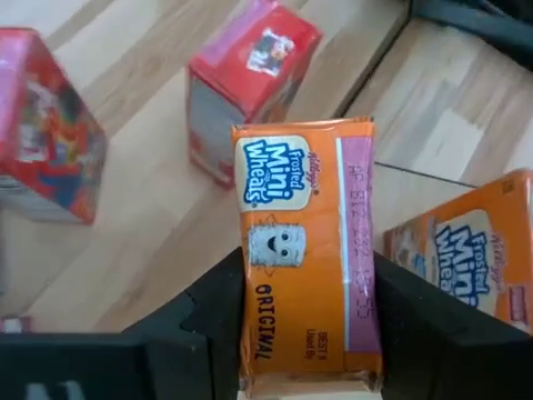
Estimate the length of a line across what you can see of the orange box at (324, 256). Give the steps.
True span ≈ 3.0 cm
Edge pixels: (245, 259), (371, 255)
Span in pixels = √((371 − 245)² + (259 − 255)²) = 126 px
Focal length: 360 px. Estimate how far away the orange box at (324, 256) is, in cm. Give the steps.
Depth = focal length × true span / span in pixels = 360 × 3.0 / 126 = 8.6 cm
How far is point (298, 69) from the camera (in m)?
0.210
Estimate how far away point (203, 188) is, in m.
0.287
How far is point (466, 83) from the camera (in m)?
0.364
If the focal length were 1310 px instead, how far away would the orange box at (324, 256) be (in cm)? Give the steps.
Depth = focal length × true span / span in pixels = 1310 × 3.0 / 126 = 31.2 cm
